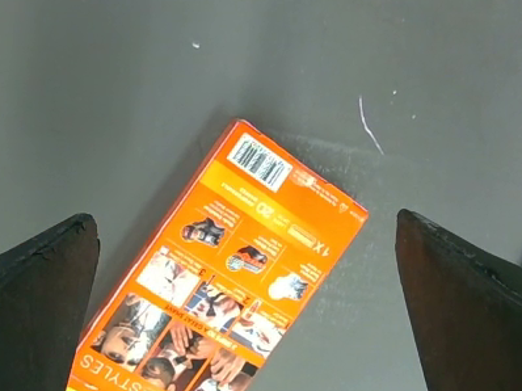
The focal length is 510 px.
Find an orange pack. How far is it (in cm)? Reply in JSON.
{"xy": [256, 231], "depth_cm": 29.6}
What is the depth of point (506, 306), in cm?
8.5
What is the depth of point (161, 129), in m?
0.30
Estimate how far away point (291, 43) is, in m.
0.31
